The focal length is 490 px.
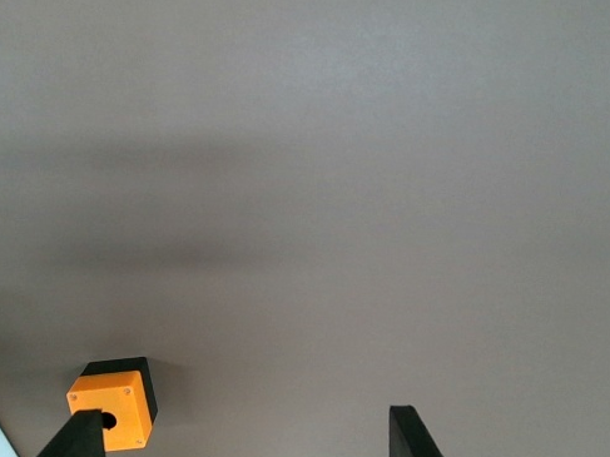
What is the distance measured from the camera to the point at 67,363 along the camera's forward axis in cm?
55.6

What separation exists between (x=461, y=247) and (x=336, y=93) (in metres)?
0.217

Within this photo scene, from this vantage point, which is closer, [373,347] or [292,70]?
[292,70]

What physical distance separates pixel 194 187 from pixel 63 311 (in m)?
0.214

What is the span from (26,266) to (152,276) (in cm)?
14.0

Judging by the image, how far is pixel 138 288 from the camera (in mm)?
536

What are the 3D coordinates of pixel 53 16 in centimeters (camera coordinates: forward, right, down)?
(45.6, -24.4, -20.5)

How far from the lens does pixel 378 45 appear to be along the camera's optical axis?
482mm

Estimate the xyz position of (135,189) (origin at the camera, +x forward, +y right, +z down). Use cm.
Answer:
(50.6, -18.0, -4.1)

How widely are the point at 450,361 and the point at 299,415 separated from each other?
19.3 cm

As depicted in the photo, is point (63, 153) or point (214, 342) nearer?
point (63, 153)

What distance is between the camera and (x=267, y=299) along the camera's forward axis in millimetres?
549

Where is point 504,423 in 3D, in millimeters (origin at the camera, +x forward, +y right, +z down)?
(612, 249, 245)

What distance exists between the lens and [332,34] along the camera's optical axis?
0.476 meters

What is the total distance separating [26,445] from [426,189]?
22.69 inches

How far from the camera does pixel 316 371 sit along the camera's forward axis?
57.8 centimetres

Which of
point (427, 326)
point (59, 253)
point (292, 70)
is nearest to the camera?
point (292, 70)

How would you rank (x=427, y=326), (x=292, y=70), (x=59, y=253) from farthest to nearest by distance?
(x=427, y=326) > (x=59, y=253) > (x=292, y=70)

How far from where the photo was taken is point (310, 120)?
19.59 inches

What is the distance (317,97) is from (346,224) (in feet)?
0.452

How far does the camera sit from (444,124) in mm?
507

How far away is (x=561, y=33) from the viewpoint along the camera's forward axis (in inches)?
19.25
